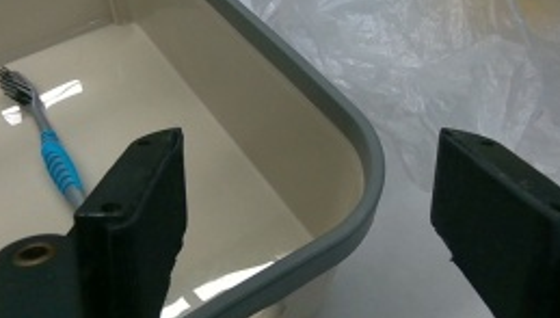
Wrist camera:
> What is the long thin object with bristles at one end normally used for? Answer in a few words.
Brushing teeth
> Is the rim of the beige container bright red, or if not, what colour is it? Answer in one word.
Grey
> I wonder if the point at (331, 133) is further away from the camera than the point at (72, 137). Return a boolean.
False
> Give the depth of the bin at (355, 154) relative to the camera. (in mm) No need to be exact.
163 mm
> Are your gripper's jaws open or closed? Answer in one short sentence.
The gripper's jaws are open.
